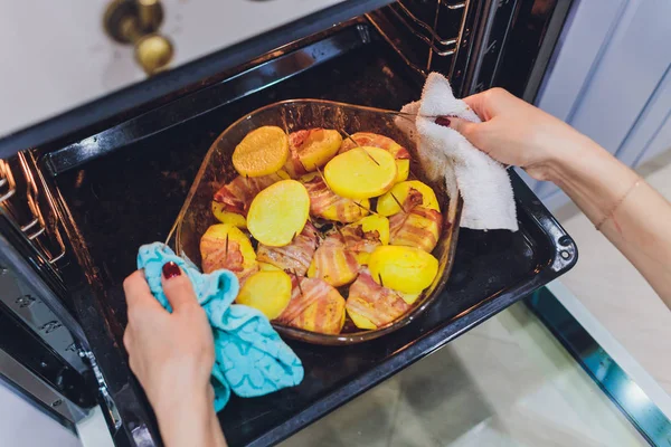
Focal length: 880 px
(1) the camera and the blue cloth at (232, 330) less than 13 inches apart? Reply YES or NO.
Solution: NO
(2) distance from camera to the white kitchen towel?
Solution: around 33.3 inches
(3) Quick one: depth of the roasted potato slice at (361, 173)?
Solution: around 34.5 inches
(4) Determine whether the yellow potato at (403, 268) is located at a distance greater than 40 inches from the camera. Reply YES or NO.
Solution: NO
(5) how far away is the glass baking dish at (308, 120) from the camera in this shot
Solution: around 37.4 inches
